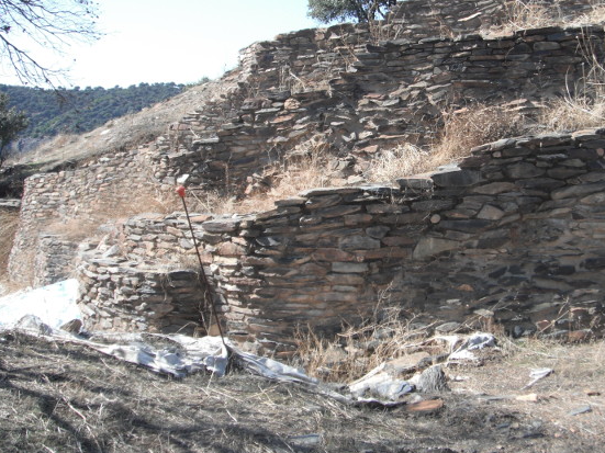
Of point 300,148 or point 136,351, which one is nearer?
point 136,351

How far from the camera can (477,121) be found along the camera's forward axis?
6.63 meters

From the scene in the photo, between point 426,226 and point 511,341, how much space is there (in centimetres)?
119

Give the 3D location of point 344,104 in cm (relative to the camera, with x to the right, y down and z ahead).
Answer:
(53, -155, 816)

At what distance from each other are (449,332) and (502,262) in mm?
761

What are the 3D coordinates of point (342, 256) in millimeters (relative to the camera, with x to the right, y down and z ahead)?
(350, 260, 5639)

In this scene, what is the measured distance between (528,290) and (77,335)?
3679 millimetres

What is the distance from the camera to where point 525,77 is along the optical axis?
7.14 meters

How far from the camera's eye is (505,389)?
14.0 feet

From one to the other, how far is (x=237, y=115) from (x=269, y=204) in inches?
105

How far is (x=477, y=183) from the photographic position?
5.47m

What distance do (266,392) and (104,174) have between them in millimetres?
9901

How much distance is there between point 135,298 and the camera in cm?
658

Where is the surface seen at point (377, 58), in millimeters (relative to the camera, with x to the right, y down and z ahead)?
(932, -2092, 7955)

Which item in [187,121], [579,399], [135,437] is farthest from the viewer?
[187,121]

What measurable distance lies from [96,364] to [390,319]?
2460 millimetres

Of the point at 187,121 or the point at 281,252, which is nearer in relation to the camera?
the point at 281,252

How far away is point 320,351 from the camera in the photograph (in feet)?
18.1

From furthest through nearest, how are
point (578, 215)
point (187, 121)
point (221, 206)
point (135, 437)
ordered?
point (187, 121), point (221, 206), point (578, 215), point (135, 437)

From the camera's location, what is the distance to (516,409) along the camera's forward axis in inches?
149

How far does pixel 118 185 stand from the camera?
491 inches

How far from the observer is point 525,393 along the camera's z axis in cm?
415

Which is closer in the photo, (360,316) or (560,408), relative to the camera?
(560,408)
